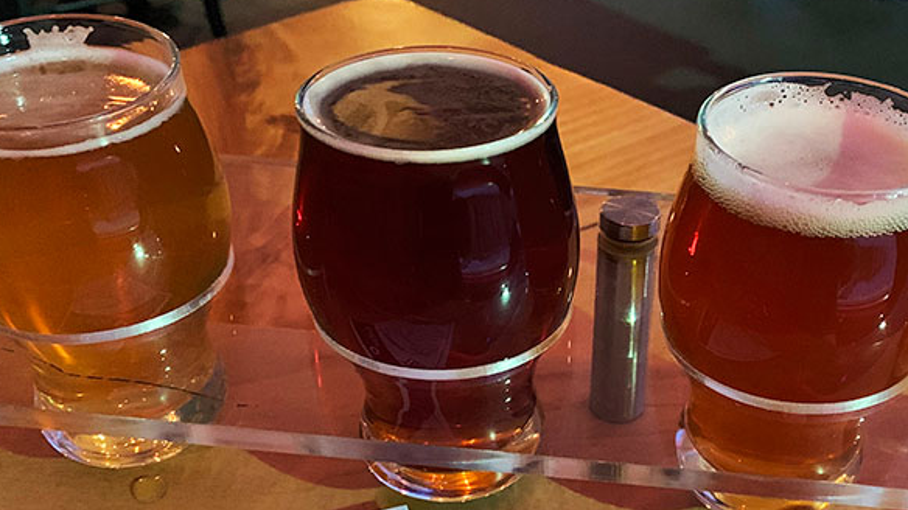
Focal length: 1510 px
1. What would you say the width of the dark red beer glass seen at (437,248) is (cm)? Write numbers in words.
Six centimetres.
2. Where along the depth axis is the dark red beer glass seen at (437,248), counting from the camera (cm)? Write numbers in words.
Thirty-two centimetres.
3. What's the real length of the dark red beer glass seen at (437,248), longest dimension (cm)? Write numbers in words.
Ten centimetres.
